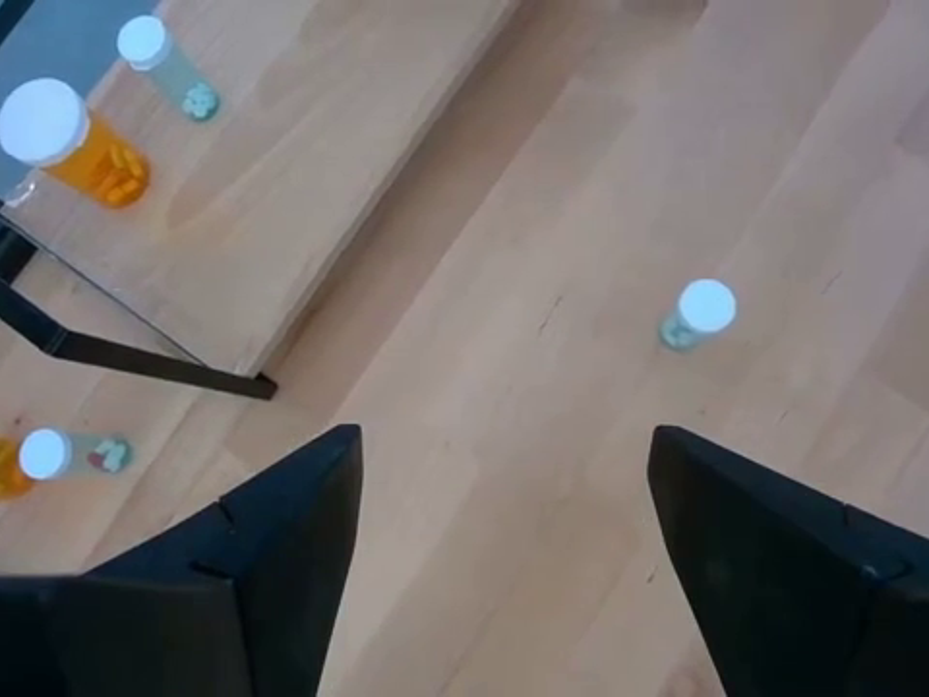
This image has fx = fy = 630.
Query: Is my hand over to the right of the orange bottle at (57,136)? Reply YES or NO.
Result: YES
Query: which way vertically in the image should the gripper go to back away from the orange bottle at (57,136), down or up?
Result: down
